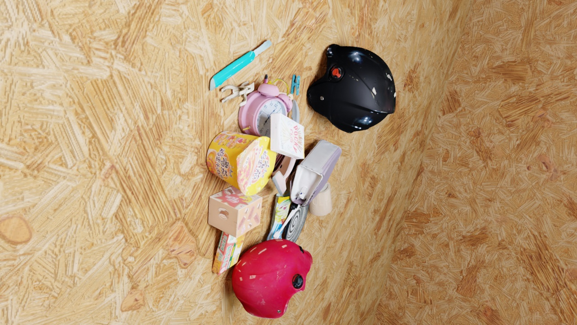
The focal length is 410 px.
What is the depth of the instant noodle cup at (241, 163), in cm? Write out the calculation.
Edges: (205, 163), (275, 163)
True span parallel to the image plane ~ 15.8 cm
Apparent span = 275 - 205 = 70 px
Depth = focal length * true span / apparent span = 410 * 15.8 / 70 = 92.5 cm
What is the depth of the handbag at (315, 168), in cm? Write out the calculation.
Edges: (328, 141), (296, 204)
True span parallel to the image plane ~ 21.7 cm
Apparent span = sqrt((328 - 296)**2 + (204 - 141)**2) = 71 px
Depth = focal length * true span / apparent span = 410 * 21.7 / 71 = 125.3 cm
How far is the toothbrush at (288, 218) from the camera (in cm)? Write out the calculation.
Edges: (297, 204), (275, 239)
True span parallel to the image plane ~ 12.6 cm
Apparent span = sqrt((297 - 275)**2 + (239 - 204)**2) = 41 px
Depth = focal length * true span / apparent span = 410 * 12.6 / 41 = 126.0 cm
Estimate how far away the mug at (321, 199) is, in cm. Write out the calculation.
Edges: (330, 186), (309, 211)
True span parallel to the image plane ~ 11.4 cm
Apparent span = sqrt((330 - 309)**2 + (211 - 186)**2) = 33 px
Depth = focal length * true span / apparent span = 410 * 11.4 / 33 = 141.6 cm
